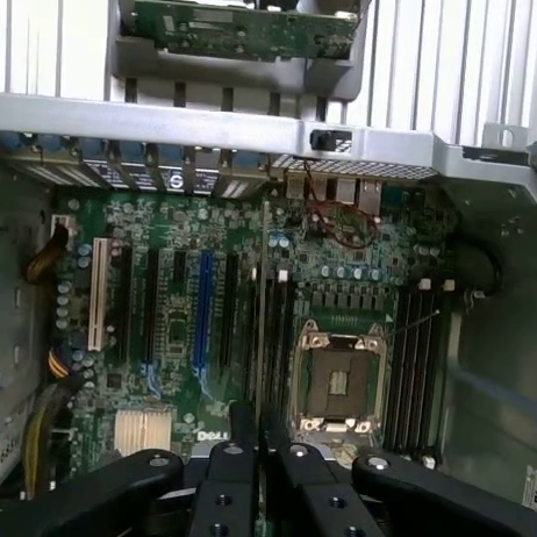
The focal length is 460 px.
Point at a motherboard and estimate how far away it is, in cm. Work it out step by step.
Position in the image: (201, 302)
Endpoints: (52, 332), (401, 319)
Apparent size = sqrt((401 - 52)^2 + (332 - 319)^2) = 349 px
Real size ≈ 28.3 cm
Distance = focal length * real size / apparent size = 460 * 28.3 / 349 = 37.3 cm
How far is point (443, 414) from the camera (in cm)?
38.7
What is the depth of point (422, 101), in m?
0.388
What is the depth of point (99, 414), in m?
0.369
